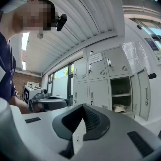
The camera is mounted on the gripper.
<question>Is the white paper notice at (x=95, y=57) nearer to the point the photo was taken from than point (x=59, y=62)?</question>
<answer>yes</answer>
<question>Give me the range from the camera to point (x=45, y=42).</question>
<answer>about 119.4 cm</answer>
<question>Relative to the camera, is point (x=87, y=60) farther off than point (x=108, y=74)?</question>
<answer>yes</answer>
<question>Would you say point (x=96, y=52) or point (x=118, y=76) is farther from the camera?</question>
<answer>point (x=96, y=52)</answer>
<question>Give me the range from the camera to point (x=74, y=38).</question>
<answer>about 126.7 cm</answer>
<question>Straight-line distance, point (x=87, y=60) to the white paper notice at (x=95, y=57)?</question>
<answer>about 14.0 cm</answer>
